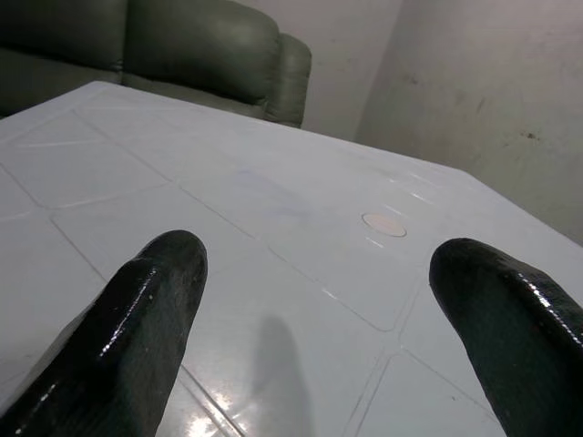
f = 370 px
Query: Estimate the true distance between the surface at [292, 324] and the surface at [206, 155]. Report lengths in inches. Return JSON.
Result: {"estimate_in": 11.3}
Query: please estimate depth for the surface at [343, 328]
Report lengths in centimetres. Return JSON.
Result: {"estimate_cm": 22.4}
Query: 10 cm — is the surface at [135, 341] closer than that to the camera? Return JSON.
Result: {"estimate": true}
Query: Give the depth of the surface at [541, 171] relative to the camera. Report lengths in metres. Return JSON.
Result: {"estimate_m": 0.903}
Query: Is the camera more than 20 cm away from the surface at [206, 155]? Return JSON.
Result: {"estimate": true}
